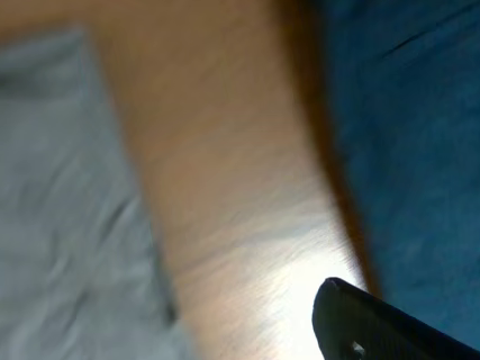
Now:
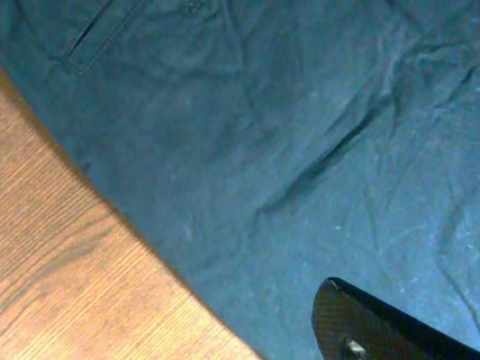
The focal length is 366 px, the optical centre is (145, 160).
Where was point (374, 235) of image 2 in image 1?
out of view
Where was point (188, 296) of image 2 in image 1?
hidden
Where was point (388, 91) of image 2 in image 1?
out of view
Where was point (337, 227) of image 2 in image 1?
out of view
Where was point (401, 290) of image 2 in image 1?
out of view
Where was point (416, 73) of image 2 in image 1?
out of view
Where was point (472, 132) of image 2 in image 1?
out of view
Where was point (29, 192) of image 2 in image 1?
[278, 163]
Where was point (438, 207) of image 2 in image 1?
out of view
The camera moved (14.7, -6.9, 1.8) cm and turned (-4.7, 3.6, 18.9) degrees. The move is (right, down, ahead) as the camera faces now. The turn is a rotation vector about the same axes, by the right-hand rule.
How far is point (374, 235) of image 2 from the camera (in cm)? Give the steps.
In image 1: out of view, so can't triangulate
Depth by eye ≈ 26.0 cm
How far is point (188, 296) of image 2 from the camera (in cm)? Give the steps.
In image 1: hidden, so can't triangulate
Depth by eye ≈ 26.3 cm
